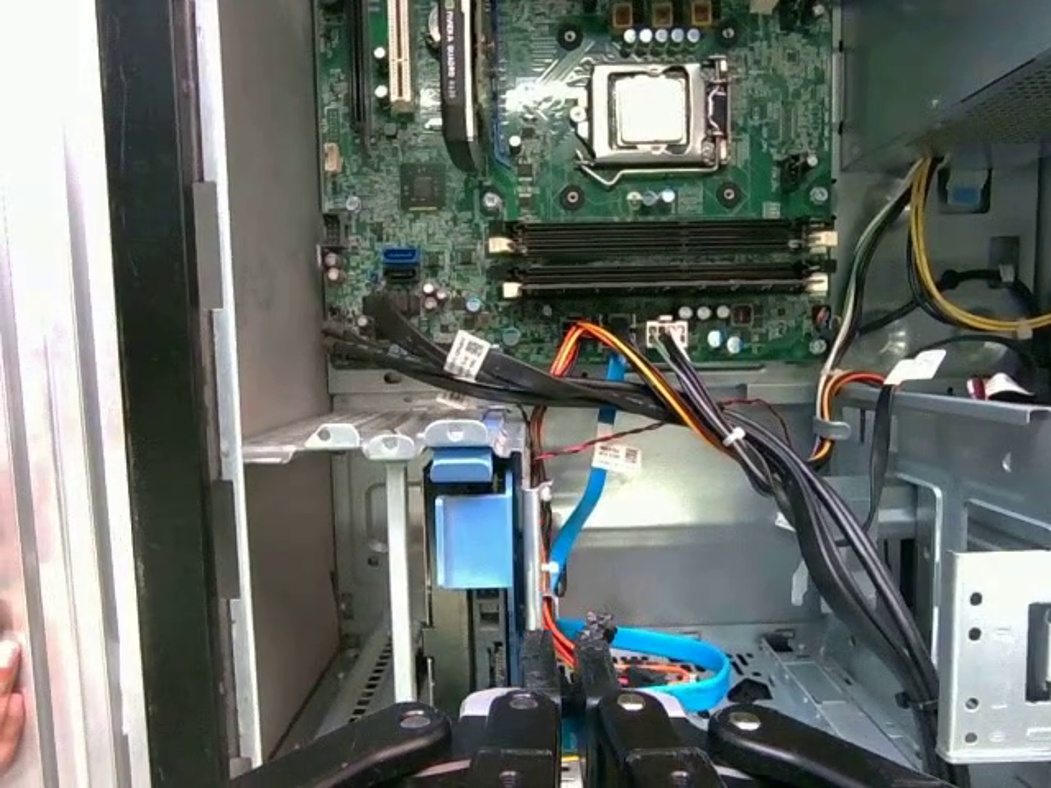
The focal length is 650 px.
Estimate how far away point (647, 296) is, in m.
0.308
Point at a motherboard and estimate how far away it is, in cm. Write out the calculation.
Location: (542, 164)
Endpoints: (321, 182), (831, 182)
Apparent size = 831 - 321 = 510 px
Actual size ~ 24.3 cm
Distance = focal length * actual size / apparent size = 650 * 24.3 / 510 = 31.0 cm
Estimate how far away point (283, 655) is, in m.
0.246
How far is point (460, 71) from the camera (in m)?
0.238
